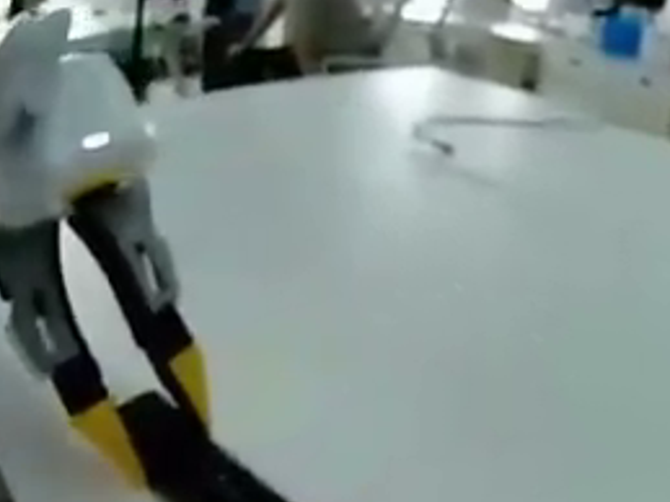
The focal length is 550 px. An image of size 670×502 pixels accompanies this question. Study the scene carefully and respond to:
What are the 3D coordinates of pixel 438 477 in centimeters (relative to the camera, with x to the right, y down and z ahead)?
(4.7, 11.5, 26.0)

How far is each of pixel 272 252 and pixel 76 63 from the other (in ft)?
0.921

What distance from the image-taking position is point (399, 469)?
0.265m

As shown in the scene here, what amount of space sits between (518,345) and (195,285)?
24.3 centimetres

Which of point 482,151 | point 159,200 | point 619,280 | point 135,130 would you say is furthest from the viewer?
point 482,151

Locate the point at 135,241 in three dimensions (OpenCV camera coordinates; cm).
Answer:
(-10.1, -0.5, 26.1)

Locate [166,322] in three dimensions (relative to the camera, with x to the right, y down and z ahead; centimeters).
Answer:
(-8.7, 3.4, 26.7)

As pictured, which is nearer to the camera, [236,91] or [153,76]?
[236,91]

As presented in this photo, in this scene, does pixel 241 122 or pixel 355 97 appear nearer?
pixel 241 122

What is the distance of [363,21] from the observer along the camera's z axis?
7.356ft

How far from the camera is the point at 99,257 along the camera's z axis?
10.35 inches

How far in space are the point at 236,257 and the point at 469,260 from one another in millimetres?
198

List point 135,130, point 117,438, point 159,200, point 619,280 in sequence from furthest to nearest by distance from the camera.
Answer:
point 159,200, point 619,280, point 117,438, point 135,130

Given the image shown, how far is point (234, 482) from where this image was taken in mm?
243

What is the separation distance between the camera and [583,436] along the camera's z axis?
0.278 meters

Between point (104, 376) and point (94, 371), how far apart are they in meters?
0.086

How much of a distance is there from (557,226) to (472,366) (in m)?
0.261

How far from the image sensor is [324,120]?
2.716 feet

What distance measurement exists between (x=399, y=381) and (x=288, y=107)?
657mm

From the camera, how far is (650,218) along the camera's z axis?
0.570 m

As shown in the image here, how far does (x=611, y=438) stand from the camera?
274 millimetres

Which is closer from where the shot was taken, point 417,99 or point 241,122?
point 241,122

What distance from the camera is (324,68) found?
2207 mm
